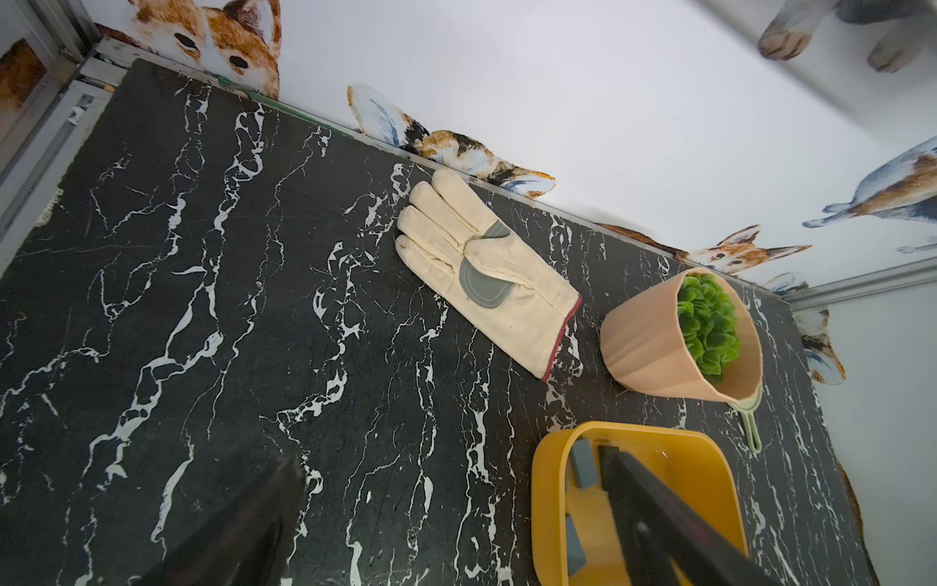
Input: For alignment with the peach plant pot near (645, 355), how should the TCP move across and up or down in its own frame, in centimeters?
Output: 20.8 centimeters right, 13.9 centimeters down
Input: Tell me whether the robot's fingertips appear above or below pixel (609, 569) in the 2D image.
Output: above
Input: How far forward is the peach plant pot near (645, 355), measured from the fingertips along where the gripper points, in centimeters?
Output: 22.9 centimeters
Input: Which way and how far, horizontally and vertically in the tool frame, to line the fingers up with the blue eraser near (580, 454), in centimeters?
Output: 13.7 centimeters right, 23.4 centimeters down
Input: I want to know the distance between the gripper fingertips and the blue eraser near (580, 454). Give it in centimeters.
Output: 32.7 centimeters
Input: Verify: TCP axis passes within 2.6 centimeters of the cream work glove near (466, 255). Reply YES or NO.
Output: NO
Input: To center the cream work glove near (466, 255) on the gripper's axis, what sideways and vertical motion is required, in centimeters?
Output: 1.0 centimeters right, 5.4 centimeters down
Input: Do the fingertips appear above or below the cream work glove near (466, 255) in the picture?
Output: below
